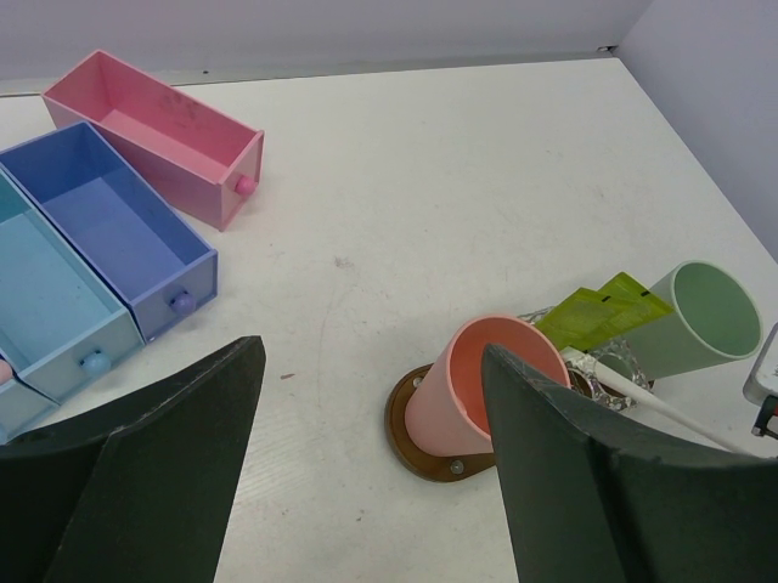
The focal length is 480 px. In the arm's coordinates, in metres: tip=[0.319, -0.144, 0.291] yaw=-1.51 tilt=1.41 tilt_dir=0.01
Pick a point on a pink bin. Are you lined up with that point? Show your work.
Pink bin: pixel (201, 158)
Going straight down, the gripper lands at: (286, 479)
Error right in the picture ≈ -0.121 m
Error up in the picture ≈ 0.297 m
Picture right, in the arm's axes = (cos(yaw), sin(yaw)) = (cos(-1.51), sin(-1.51)) = (0.061, -0.998)
Picture up, in the arm's axes = (-sin(yaw), cos(yaw)) = (0.998, 0.061)
Move = error right * picture right + error up * picture up = -0.121 * (0.061, -0.998) + 0.297 * (0.998, 0.061) = (0.289, 0.139) m
Target = tip + move = (0.319, -0.144) + (0.289, 0.139) = (0.608, -0.005) m
Distance to move = sqrt(0.289^2 + 0.139^2) = 0.321 m
Lined up (within 0.02 m)? 0.321 >= 0.02, so no
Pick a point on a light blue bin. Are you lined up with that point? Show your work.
Light blue bin: pixel (57, 310)
Going straight down, the gripper lands at: (286, 479)
Error right in the picture ≈ -0.199 m
Error up in the picture ≈ 0.117 m
Picture right, in the arm's axes = (cos(yaw), sin(yaw)) = (cos(-1.51), sin(-1.51)) = (0.061, -0.998)
Picture up, in the arm's axes = (-sin(yaw), cos(yaw)) = (0.998, 0.061)
Move = error right * picture right + error up * picture up = -0.199 * (0.061, -0.998) + 0.117 * (0.998, 0.061) = (0.105, 0.206) m
Target = tip + move = (0.319, -0.144) + (0.105, 0.206) = (0.424, 0.062) m
Distance to move = sqrt(0.105^2 + 0.206^2) = 0.231 m
Lined up (within 0.02 m)? 0.231 >= 0.02, so no
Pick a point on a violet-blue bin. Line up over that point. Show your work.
Violet-blue bin: pixel (114, 219)
Going straight down, the gripper lands at: (286, 479)
Error right in the picture ≈ -0.181 m
Error up in the picture ≈ 0.212 m
Picture right, in the arm's axes = (cos(yaw), sin(yaw)) = (cos(-1.51), sin(-1.51)) = (0.061, -0.998)
Picture up, in the arm's axes = (-sin(yaw), cos(yaw)) = (0.998, 0.061)
Move = error right * picture right + error up * picture up = -0.181 * (0.061, -0.998) + 0.212 * (0.998, 0.061) = (0.201, 0.194) m
Target = tip + move = (0.319, -0.144) + (0.201, 0.194) = (0.520, 0.050) m
Distance to move = sqrt(0.201^2 + 0.194^2) = 0.279 m
Lined up before moving (within 0.02 m)? 0.279 >= 0.02, so no
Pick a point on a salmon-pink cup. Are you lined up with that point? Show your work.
Salmon-pink cup: pixel (446, 422)
Going straight down, the gripper lands at: (286, 479)
Error right in the picture ≈ 0.088 m
Error up in the picture ≈ 0.023 m
Picture right, in the arm's axes = (cos(yaw), sin(yaw)) = (cos(-1.51), sin(-1.51)) = (0.061, -0.998)
Picture up, in the arm's axes = (-sin(yaw), cos(yaw)) = (0.998, 0.061)
Move = error right * picture right + error up * picture up = 0.088 * (0.061, -0.998) + 0.023 * (0.998, 0.061) = (0.028, -0.086) m
Target = tip + move = (0.319, -0.144) + (0.028, -0.086) = (0.347, -0.230) m
Distance to move = sqrt(0.028^2 + (-0.086)^2) = 0.090 m
Lined up (within 0.02 m)? 0.090 >= 0.02, so no
